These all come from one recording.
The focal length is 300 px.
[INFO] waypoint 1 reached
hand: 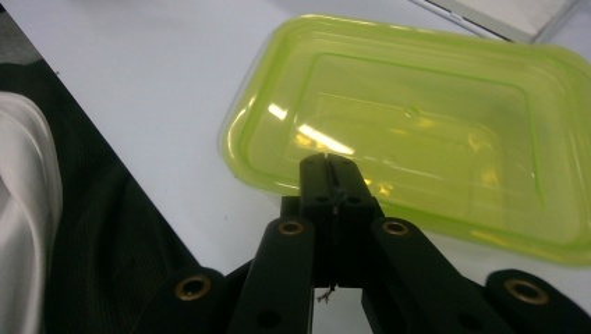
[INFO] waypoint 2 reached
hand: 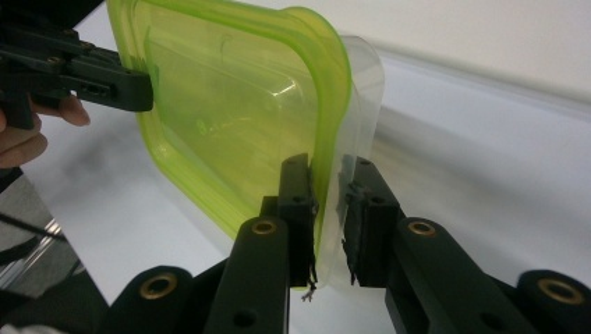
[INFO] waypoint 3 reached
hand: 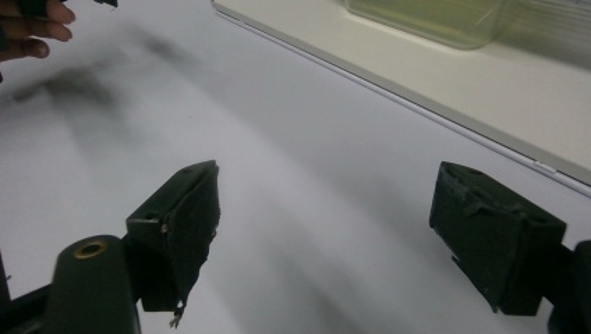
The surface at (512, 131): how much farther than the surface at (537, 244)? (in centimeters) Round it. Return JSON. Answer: {"answer_cm": 10}
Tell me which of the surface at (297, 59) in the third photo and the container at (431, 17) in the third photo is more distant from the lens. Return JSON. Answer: {"answer": "surface at (297, 59) in the third photo"}
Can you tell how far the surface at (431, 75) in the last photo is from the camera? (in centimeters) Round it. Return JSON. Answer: {"answer_cm": 21}
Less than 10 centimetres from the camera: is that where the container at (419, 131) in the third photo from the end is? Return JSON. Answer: {"answer": false}
